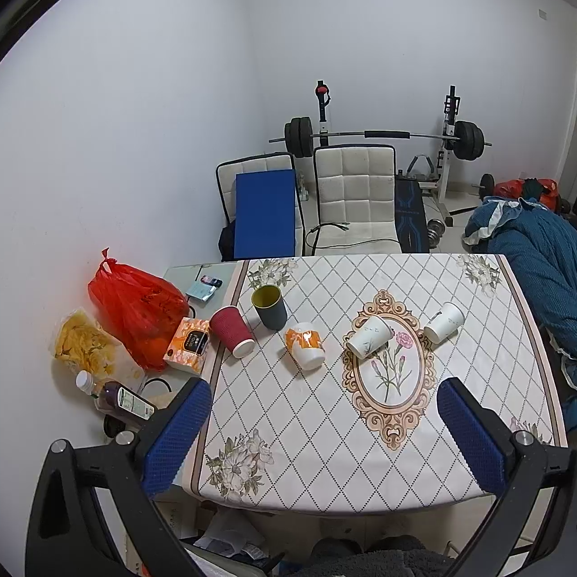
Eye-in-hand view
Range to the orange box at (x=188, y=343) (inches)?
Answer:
25 in.
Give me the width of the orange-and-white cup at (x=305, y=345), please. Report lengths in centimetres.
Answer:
7 cm.
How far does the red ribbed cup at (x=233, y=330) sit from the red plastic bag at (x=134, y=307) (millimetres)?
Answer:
275 mm.
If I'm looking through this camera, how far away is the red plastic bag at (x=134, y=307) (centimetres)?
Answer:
59 cm.
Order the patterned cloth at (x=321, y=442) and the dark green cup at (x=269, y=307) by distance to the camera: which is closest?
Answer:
The patterned cloth.
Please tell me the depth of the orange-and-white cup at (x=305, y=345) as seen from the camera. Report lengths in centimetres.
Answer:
60 cm.
